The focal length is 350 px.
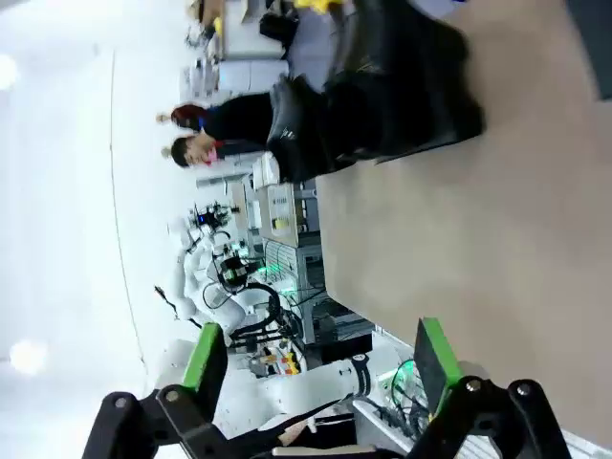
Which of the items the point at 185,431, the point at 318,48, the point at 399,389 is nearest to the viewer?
the point at 185,431

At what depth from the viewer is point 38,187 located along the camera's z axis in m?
3.60

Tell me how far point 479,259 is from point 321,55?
338.3 centimetres

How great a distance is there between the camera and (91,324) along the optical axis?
13.157 feet

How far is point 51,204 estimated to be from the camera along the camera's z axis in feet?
12.15

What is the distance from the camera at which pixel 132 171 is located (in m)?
4.26

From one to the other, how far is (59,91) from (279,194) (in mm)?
3873

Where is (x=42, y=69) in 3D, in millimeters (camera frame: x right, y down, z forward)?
(-3640, -2299, 3370)

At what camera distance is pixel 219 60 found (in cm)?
384.3

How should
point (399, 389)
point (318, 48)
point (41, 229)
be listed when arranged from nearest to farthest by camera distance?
point (399, 389) → point (318, 48) → point (41, 229)

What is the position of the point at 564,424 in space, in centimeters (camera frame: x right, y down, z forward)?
(33.5, 24.4, 31.1)

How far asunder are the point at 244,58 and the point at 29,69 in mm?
3117

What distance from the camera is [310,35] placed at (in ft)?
11.47

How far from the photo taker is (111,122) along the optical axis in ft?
13.10

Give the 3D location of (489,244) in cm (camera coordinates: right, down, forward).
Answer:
(26.1, 1.2, 45.1)

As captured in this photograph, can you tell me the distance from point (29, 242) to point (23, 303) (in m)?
0.85

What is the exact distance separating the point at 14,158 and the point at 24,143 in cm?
23.5

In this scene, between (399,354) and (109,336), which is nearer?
(399,354)

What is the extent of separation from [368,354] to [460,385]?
3.197 ft

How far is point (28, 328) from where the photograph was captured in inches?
139.40

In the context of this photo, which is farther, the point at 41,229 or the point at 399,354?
the point at 41,229

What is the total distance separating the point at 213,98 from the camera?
438.6cm

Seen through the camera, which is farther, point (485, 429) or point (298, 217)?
point (298, 217)
